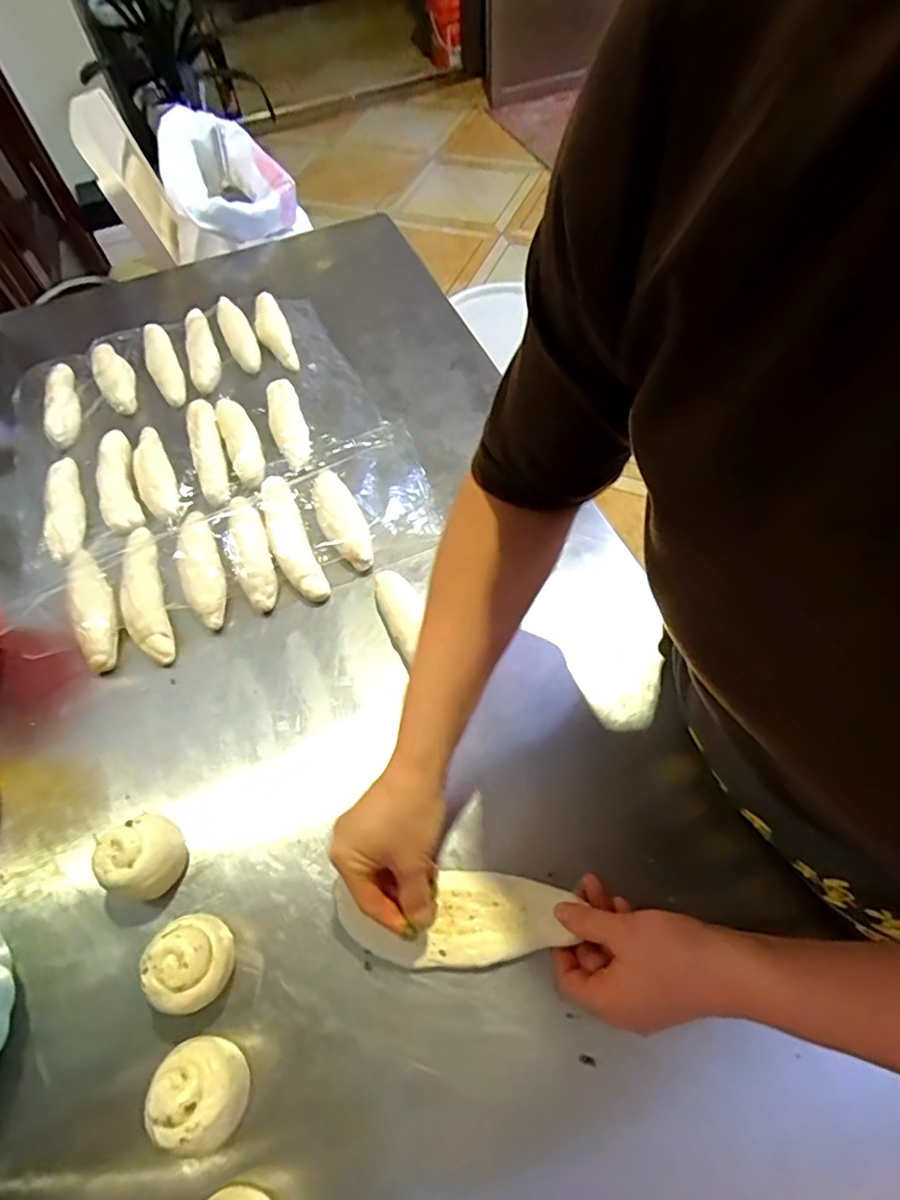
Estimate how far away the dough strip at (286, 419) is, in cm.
70.3
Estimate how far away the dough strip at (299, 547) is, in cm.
61.2
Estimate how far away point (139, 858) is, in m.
0.43
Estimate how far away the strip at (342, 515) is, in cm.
63.2
